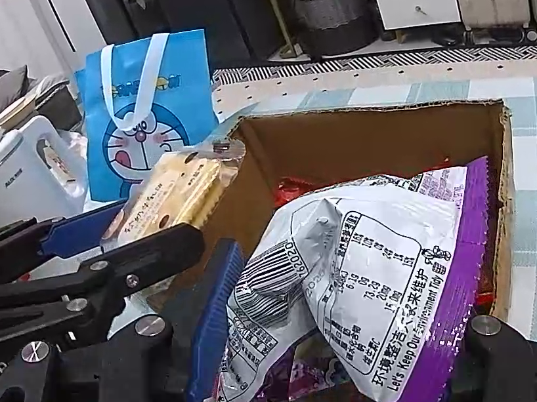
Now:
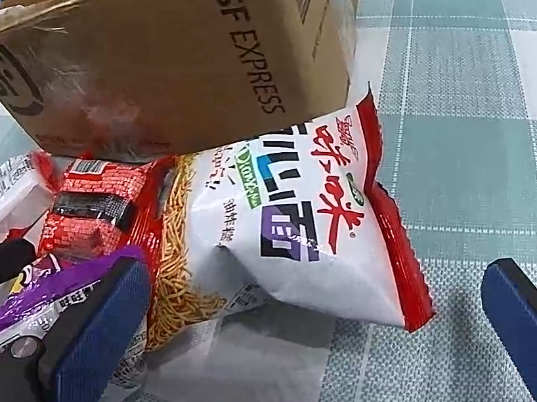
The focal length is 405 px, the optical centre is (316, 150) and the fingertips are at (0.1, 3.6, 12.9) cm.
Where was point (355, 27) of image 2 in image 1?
[509, 271]
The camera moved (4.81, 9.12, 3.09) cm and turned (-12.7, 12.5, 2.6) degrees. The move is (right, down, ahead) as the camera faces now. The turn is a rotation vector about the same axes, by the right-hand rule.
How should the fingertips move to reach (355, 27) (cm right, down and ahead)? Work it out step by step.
Same point in image 1: (509, 271)
Lens distortion: too large to triangulate
Depth: about 23.0 cm
Right of the camera: about 2.3 cm
Down from the camera: about -7.3 cm
From the fingertips = (right, down, depth) - fingertips = (2.3, -7.3, 23.0) - (0.1, 3.6, 12.9) = (2.2, -10.9, 10.1) cm
Would the fingertips close on that exact spot? no
